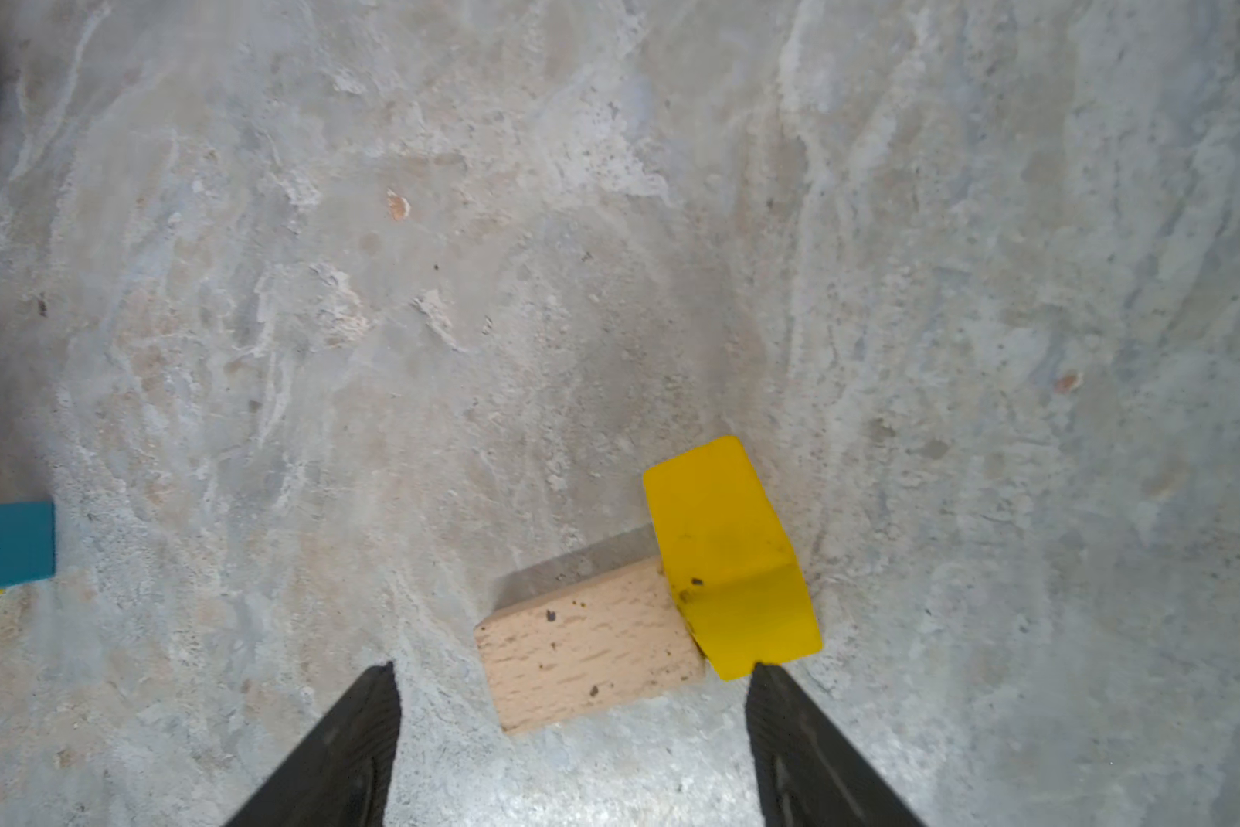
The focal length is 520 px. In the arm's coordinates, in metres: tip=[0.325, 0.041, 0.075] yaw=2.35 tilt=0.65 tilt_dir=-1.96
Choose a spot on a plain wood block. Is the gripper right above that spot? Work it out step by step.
Plain wood block: pixel (589, 648)
Spot straight below the gripper: (615, 623)
Error right in the picture ≈ -0.008 m
Error up in the picture ≈ -0.006 m
Picture right, in the arm's axes = (cos(yaw), sin(yaw)) = (cos(2.35), sin(2.35)) = (-0.703, 0.711)
Picture up, in the arm's axes = (-sin(yaw), cos(yaw)) = (-0.711, -0.703)
Move = error right × picture right + error up × picture up = -0.008 × (-0.703, 0.711) + (-0.006) × (-0.711, -0.703) = (0.010, -0.001) m
Target = tip + move = (0.325, 0.041) + (0.010, -0.001) = (0.335, 0.040) m
Length of the move = √(0.010² + (-0.001)²) = 0.010 m
Lined up (within 0.02 m)? 0.010 < 0.02, so yes
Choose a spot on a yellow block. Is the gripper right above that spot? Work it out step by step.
Yellow block: pixel (738, 587)
Spot straight below the gripper: (615, 623)
Error right in the picture ≈ 0.032 m
Error up in the picture ≈ 0.014 m
Picture right, in the arm's axes = (cos(yaw), sin(yaw)) = (cos(2.35), sin(2.35)) = (-0.703, 0.711)
Picture up, in the arm's axes = (-sin(yaw), cos(yaw)) = (-0.711, -0.703)
Move = error right × picture right + error up × picture up = 0.032 × (-0.703, 0.711) + 0.014 × (-0.711, -0.703) = (-0.032, 0.013) m
Target = tip + move = (0.325, 0.041) + (-0.032, 0.013) = (0.293, 0.054) m
Length of the move = √((-0.032)² + 0.013²) = 0.035 m
Lined up (within 0.02 m)? 0.035 ≥ 0.02, so no
